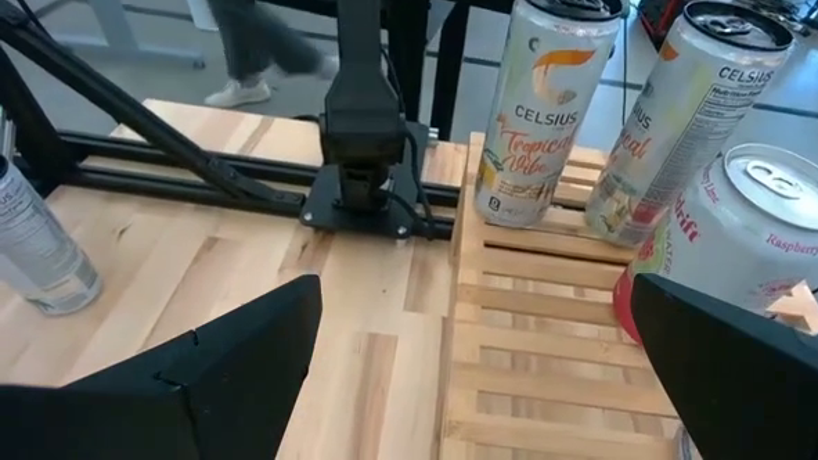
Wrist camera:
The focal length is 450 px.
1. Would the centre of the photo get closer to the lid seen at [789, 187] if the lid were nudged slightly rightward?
No
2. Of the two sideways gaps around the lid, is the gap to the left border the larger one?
Yes
